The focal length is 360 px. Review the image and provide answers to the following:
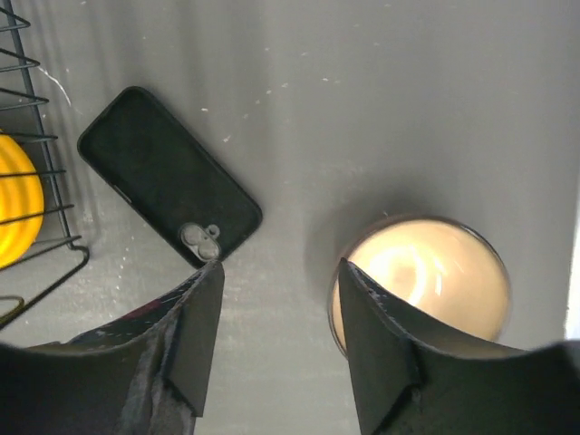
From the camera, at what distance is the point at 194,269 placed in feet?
1.02

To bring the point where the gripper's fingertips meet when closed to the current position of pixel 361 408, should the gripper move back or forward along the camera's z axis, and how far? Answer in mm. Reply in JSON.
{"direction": "back", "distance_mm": 41}

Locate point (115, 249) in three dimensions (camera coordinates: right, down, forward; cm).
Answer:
(-15.2, 2.5, 30.7)

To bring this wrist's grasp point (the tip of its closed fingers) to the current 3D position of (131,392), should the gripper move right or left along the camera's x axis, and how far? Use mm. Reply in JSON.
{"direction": "left", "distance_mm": 23}

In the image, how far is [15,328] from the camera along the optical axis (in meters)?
0.32

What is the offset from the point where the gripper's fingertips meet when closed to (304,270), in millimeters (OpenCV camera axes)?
(17, 24, 166)

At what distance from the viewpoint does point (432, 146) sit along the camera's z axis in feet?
0.98

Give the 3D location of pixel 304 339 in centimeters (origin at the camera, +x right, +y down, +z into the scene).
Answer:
(1.3, 11.0, 32.7)

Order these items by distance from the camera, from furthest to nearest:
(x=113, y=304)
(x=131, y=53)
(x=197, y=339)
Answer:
(x=113, y=304) > (x=131, y=53) > (x=197, y=339)

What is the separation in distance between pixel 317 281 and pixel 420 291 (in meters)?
0.09

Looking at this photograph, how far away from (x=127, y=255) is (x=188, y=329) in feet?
0.80

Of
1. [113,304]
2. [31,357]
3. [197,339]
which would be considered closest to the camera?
[31,357]

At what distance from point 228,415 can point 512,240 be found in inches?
12.22

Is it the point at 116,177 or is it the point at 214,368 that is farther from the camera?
the point at 214,368

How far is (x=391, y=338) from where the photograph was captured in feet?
0.26

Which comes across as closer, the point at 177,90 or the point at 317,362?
the point at 177,90

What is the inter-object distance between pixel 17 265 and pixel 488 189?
41.7cm

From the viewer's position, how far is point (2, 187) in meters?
0.24

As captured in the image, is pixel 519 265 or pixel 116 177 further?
pixel 519 265

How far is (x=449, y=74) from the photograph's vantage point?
0.947 feet

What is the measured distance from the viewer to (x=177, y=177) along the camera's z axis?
295 mm

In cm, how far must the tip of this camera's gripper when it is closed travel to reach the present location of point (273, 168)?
16.3

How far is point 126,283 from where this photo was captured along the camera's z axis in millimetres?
313

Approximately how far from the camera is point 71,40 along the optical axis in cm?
27.5

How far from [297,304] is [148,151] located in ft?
0.60

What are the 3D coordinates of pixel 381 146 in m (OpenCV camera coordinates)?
(0.077, -0.062, 0.298)

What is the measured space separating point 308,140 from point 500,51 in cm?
17.2
